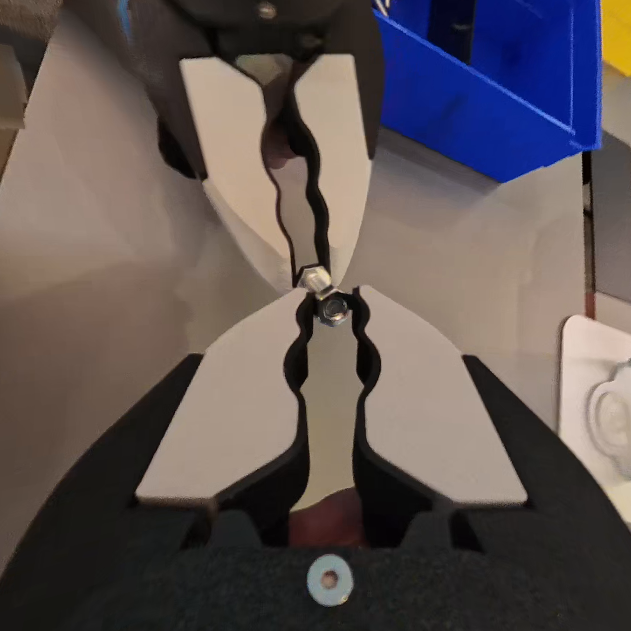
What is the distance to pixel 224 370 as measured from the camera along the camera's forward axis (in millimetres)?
90

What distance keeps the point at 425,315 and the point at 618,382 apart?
0.290 m

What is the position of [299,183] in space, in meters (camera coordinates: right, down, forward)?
(-0.014, -0.117, 0.336)

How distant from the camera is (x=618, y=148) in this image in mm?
539

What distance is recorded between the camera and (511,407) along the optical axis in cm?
7.8

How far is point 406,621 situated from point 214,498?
0.112ft

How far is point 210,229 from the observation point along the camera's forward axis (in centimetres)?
30.0

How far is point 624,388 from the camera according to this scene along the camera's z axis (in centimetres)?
44.6

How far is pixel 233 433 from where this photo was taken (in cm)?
7.4

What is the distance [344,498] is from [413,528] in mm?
157

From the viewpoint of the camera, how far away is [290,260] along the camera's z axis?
0.496 feet

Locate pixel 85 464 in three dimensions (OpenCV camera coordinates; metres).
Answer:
(-0.041, 0.027, 0.070)

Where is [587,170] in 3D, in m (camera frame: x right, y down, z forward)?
(0.387, -0.205, 0.518)

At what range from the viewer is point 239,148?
0.143m

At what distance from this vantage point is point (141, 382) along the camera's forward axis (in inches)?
10.43

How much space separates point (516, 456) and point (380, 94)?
0.482 ft
